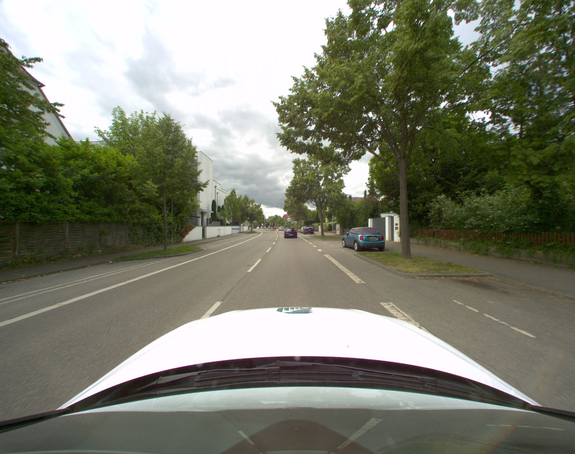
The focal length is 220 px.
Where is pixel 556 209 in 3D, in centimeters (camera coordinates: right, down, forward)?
(881, -53, 717)

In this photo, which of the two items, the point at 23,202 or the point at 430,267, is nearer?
the point at 430,267

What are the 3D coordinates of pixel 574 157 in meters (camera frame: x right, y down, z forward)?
(7.23, -1.73, 5.50)

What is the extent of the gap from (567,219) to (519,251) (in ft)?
7.77

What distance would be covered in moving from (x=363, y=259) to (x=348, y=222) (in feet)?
65.9

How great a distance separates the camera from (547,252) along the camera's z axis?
7.24 meters

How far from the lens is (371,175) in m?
16.4

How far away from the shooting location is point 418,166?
33.7ft

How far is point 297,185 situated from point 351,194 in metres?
39.3

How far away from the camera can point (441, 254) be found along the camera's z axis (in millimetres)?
9932

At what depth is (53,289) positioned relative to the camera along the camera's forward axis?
573cm

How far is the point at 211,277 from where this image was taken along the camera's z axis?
6637mm

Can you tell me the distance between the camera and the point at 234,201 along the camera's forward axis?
51.1 meters

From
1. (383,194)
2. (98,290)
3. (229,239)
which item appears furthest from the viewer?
(229,239)

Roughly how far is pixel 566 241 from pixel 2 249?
19.3 meters

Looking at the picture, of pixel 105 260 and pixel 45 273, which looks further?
pixel 105 260

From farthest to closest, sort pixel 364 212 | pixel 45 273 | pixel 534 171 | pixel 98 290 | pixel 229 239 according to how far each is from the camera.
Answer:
pixel 229 239 > pixel 364 212 > pixel 45 273 > pixel 534 171 > pixel 98 290

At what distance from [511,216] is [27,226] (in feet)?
63.0

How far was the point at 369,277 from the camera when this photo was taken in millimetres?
6256

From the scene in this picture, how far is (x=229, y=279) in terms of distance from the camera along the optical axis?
6.36 m

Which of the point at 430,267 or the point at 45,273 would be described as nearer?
the point at 430,267

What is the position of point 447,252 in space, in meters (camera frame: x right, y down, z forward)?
(7.68, 1.28, 10.59)

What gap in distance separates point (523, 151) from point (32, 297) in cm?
1322
